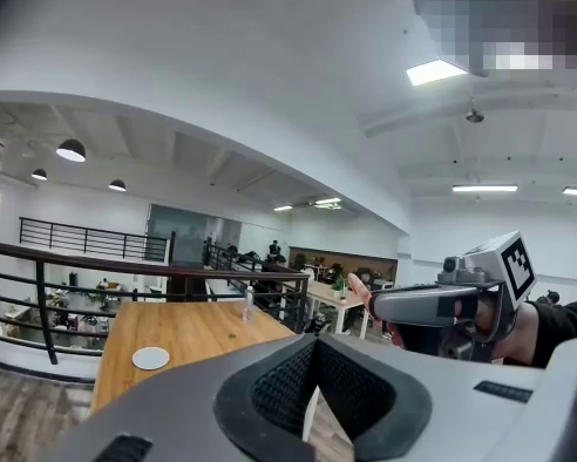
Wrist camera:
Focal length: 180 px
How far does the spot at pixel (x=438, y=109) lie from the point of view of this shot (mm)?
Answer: Approx. 1500mm
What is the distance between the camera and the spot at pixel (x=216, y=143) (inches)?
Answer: Approx. 54.6in
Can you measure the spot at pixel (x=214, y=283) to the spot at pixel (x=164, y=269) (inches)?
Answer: Approx. 149.0in
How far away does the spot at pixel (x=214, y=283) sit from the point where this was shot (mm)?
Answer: Approx. 4592mm
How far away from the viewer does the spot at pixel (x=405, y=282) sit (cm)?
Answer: Approx. 340.8cm
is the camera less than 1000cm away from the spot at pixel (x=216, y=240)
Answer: Yes
